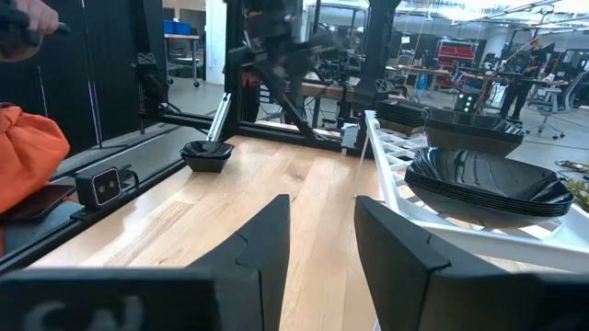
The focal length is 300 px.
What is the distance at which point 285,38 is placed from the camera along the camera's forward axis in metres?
0.457

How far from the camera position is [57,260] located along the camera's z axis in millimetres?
323

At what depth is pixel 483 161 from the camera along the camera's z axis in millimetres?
221

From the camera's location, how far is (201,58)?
13.180ft

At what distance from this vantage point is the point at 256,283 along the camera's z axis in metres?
0.055

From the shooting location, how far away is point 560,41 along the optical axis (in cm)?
385.1

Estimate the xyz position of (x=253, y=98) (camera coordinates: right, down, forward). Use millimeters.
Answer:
(-118, -194, 854)

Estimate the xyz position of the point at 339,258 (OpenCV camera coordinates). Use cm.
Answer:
(5.6, 11.6, 37.3)

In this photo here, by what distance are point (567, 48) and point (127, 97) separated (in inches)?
208.47

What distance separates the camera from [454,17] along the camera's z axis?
3.971 metres

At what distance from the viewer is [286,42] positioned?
1.511 ft

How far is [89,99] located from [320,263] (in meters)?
2.669

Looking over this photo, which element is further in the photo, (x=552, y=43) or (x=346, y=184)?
(x=552, y=43)

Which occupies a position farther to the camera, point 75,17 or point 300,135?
point 75,17

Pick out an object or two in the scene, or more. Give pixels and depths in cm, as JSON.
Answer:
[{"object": "plate", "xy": [207, 155], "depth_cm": 55.5}]

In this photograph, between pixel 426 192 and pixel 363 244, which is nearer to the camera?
pixel 363 244

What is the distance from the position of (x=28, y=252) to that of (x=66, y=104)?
235.3cm

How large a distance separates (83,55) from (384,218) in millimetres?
2807
